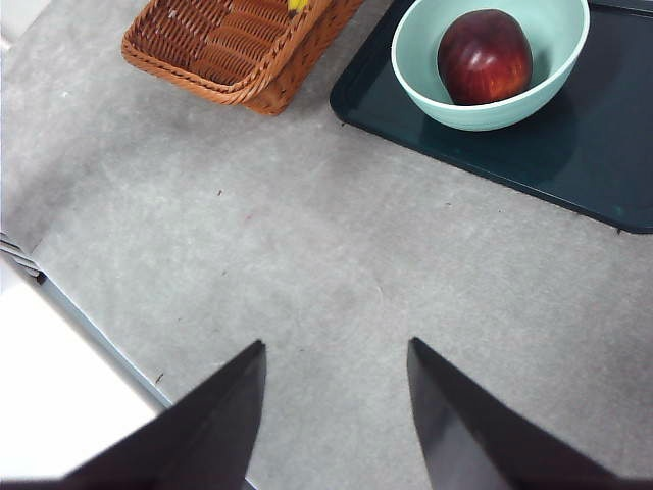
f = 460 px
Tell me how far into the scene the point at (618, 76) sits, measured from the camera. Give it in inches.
about 12.2 inches

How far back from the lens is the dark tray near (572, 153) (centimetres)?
about 30.0 centimetres

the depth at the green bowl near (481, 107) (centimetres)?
about 27.5 centimetres

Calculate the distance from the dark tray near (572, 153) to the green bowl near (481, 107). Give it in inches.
about 3.0 inches

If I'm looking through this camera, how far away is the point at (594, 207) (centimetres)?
about 27.8 centimetres

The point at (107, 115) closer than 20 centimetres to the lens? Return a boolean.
false

